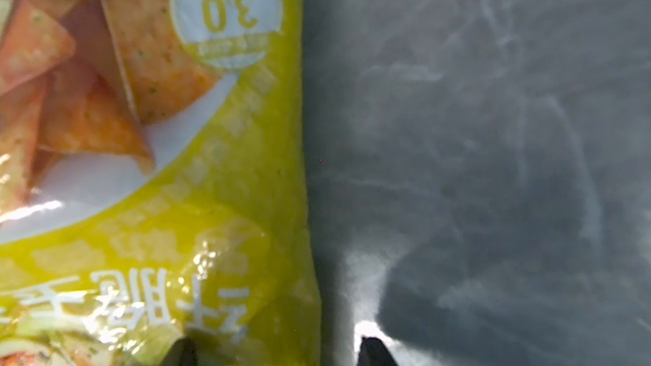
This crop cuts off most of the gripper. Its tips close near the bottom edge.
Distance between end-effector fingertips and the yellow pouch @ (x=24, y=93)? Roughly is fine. Roughly 0.08 m
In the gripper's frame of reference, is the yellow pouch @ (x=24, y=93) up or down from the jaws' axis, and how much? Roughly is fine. Up by 0.06 m
